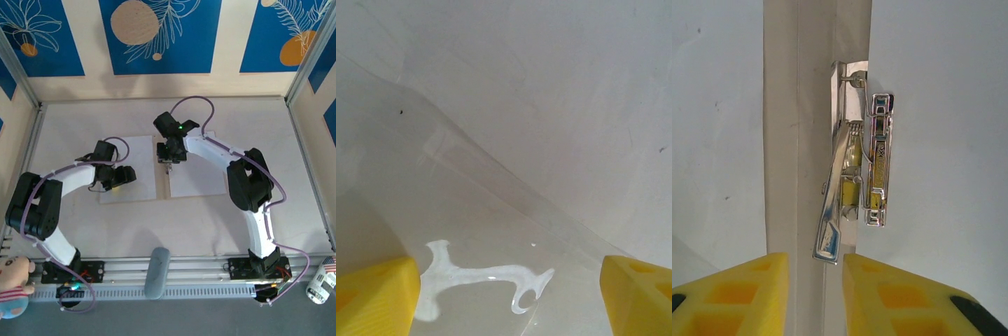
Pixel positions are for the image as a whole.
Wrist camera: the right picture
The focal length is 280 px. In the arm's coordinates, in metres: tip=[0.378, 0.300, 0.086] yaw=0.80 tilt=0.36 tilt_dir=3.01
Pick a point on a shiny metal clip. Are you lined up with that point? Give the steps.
Shiny metal clip: pixel (878, 161)
Spot straight below the gripper: (839, 208)
Offset right in the image ≈ 0.020 m
Offset up in the image ≈ 0.027 m
Image right, in the arm's axes = (cos(yaw), sin(yaw)) = (cos(0.80), sin(0.80)) = (0.697, 0.717)
Image up, in the arm's axes = (-sin(yaw), cos(yaw)) = (-0.717, 0.697)
Move = offset right * image right + offset up * image up = 0.020 * (0.697, 0.717) + 0.027 * (-0.717, 0.697) = (-0.005, 0.033) m
Goal = tip + move = (0.378, 0.300) + (-0.005, 0.033) = (0.373, 0.333) m
Length of the move = sqrt((-0.005)^2 + 0.033^2) = 0.033 m
Lined up (within 0.02 m)? 0.033 >= 0.02, so no
